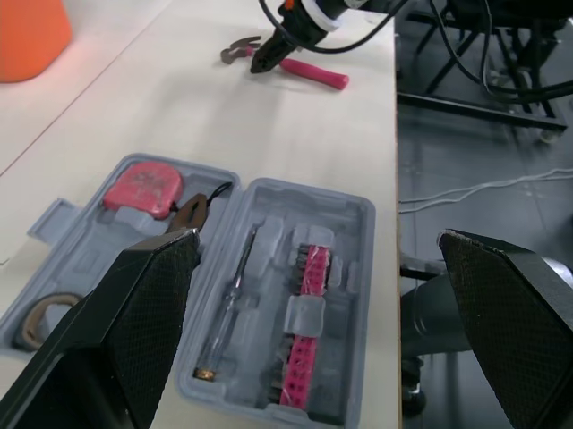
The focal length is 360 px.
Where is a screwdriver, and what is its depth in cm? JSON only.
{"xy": [206, 371], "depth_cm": 23.3}
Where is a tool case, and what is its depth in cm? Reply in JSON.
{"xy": [293, 214], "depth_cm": 32.3}
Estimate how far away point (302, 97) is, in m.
0.452
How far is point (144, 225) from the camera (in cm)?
29.9
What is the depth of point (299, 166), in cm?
37.4
